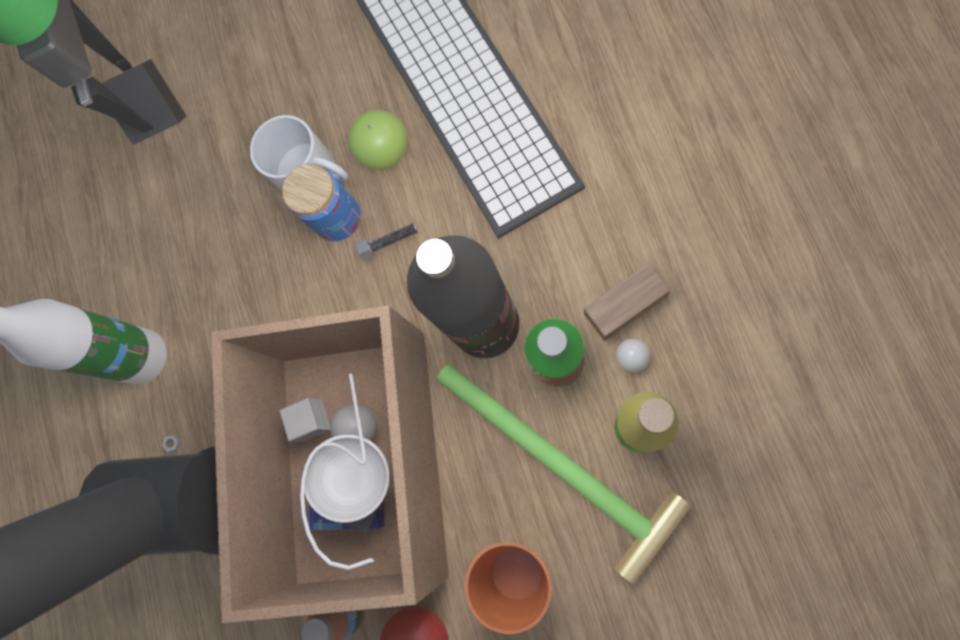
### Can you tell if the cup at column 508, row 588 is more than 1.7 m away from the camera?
no

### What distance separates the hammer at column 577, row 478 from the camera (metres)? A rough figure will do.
about 0.84 m

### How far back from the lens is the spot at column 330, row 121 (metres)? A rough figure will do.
about 1.01 m

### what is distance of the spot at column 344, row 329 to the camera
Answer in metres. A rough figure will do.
about 0.80 m

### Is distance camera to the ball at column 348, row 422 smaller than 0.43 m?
no

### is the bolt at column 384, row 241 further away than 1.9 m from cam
no

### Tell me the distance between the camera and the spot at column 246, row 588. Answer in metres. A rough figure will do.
about 0.76 m

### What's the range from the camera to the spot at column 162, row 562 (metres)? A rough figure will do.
about 0.92 m

